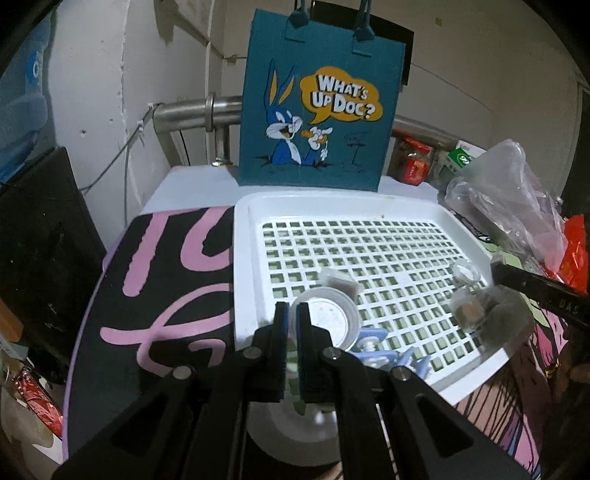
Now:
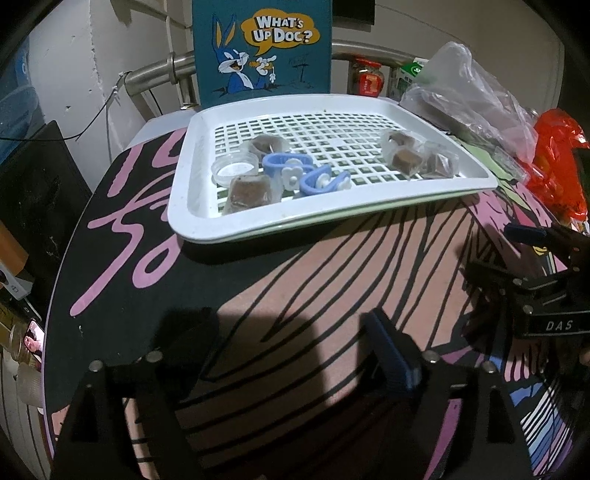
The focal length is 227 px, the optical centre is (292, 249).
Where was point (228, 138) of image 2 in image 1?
[282, 252]
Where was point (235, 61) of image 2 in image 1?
[286, 126]
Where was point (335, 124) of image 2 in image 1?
[397, 244]
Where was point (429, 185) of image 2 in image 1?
[491, 365]
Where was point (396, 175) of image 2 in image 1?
[458, 333]
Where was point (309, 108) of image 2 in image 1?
[367, 212]
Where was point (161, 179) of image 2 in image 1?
[198, 296]
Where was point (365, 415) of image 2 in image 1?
out of view
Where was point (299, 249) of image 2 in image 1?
hidden
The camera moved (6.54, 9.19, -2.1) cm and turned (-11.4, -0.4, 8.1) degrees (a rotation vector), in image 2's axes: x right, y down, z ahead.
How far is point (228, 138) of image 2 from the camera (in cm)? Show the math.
In image 1: (282, 252)
Lens distortion: too large to triangulate
Depth by eye ≈ 23.9 cm
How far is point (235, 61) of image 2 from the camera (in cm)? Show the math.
In image 1: (286, 126)
Lens distortion: too large to triangulate
Depth by eye ≈ 29.8 cm
